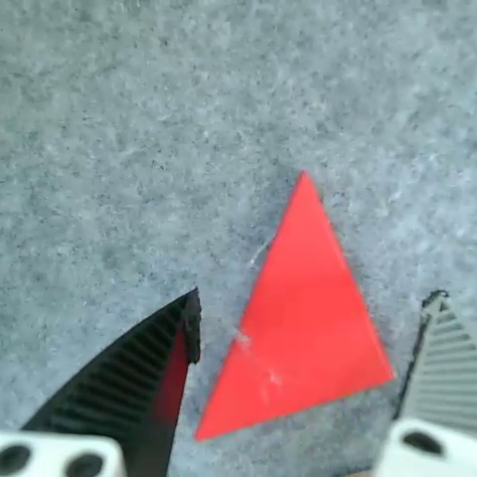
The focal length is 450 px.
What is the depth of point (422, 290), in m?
0.136
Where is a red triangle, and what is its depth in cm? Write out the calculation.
Location: (308, 350)
Edges: (247, 304), (386, 359)
Size in the image = √((386 − 247)² + (359 − 304)²) = 149 px
True size ≈ 4.5 cm
Depth = focal length × true size / size in the image = 450 × 4.5 / 149 = 13.6 cm
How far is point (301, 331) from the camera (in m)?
0.139
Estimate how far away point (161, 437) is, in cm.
9.4
